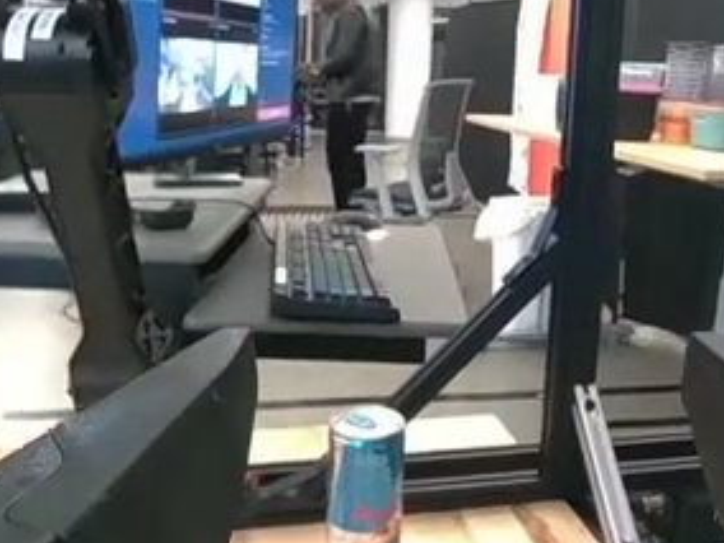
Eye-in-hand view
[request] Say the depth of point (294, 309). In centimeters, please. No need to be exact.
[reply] It's about 102 centimeters away.
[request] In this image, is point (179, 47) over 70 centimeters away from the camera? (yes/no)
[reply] Yes
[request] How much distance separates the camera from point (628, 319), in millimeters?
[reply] It's about 3594 millimeters away.
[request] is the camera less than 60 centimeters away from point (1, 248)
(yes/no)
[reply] No
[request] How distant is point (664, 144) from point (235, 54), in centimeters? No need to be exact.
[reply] Roughly 181 centimeters.
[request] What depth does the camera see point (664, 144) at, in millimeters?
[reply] Approximately 2645 millimeters.
